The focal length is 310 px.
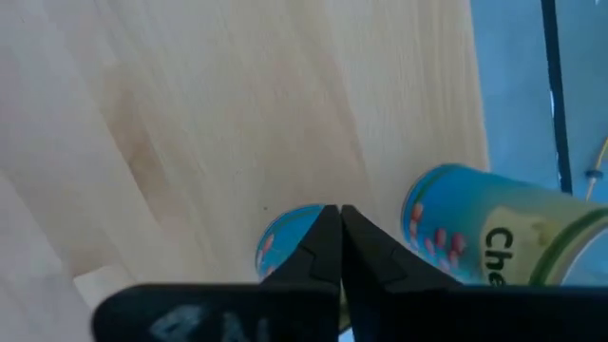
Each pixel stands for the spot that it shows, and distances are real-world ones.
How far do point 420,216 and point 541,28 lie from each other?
166.8cm

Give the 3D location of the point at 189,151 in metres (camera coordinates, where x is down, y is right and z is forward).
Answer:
(-0.009, -0.059, 0.160)

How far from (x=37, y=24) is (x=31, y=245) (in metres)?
0.20

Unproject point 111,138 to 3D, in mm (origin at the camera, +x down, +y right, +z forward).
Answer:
(-29, -176, 280)

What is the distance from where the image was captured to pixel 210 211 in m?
0.17

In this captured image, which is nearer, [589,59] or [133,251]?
[133,251]

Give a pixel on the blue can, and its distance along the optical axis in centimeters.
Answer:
[495,241], 13.4 centimeters

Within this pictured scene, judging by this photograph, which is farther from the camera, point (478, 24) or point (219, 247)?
point (478, 24)

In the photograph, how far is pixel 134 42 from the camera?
0.14 m

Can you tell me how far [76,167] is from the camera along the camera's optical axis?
0.910 ft

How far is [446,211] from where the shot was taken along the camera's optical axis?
0.17 meters

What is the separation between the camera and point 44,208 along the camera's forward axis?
27.8 centimetres

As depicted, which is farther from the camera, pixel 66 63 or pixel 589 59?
pixel 589 59

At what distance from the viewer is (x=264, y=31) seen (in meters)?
0.16

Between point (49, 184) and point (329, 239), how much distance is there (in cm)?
30.9

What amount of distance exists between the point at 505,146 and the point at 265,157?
5.295 feet

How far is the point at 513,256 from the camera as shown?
4.90 inches

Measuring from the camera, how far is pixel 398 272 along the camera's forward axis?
0.06 meters
